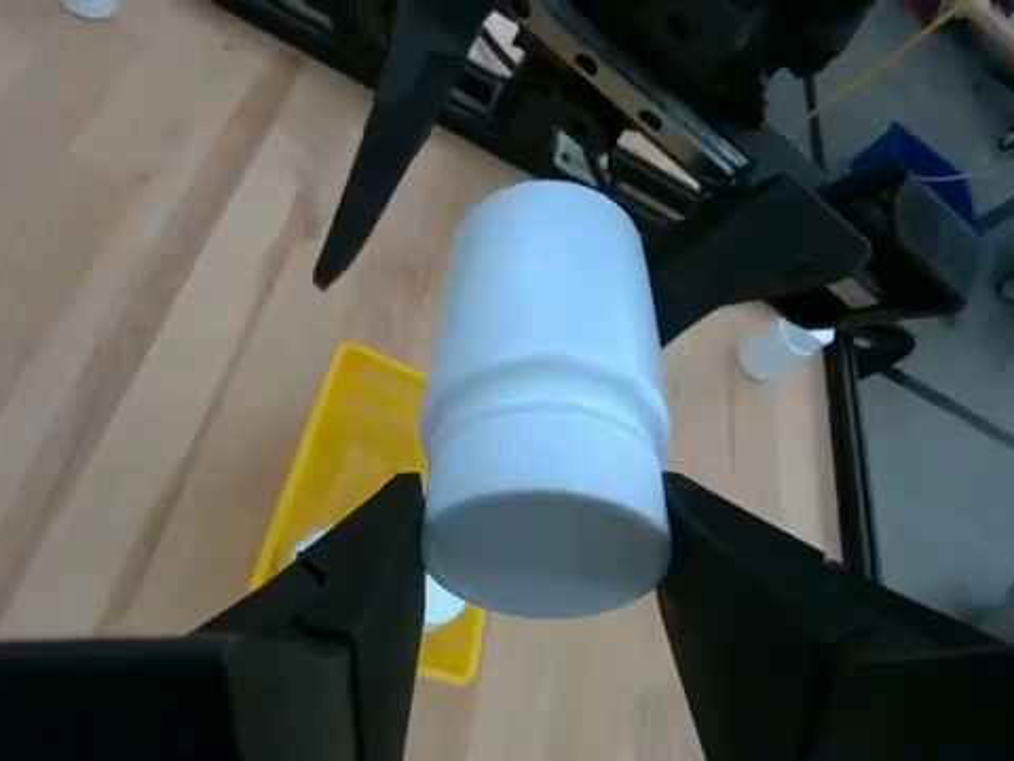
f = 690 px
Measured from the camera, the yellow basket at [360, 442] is sixteen inches away.
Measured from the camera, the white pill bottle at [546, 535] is three inches away.
